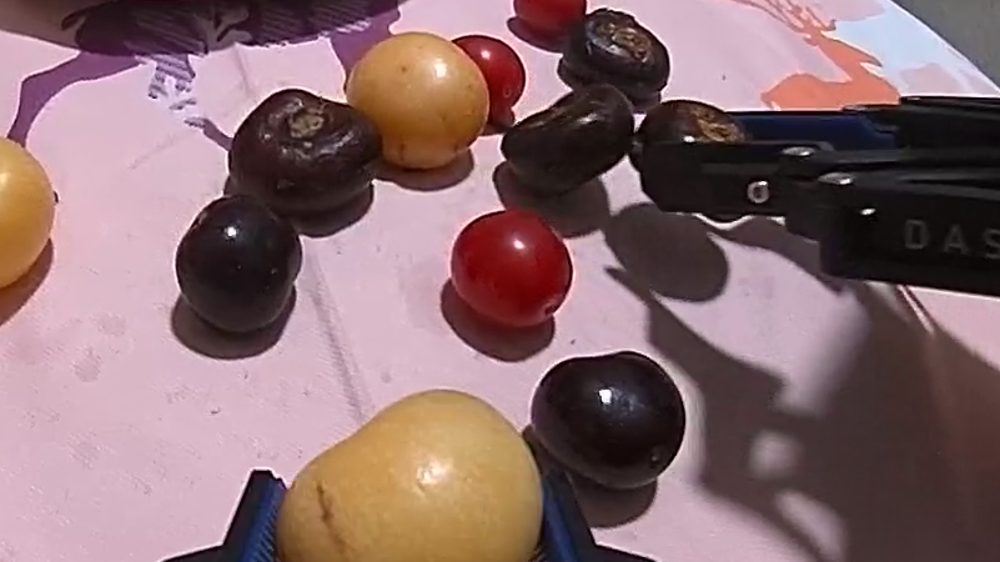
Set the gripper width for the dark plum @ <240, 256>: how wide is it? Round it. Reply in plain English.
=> Probably around 3 cm.
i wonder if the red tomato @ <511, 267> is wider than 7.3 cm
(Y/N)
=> N
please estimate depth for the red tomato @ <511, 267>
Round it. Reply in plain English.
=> About 18 cm.
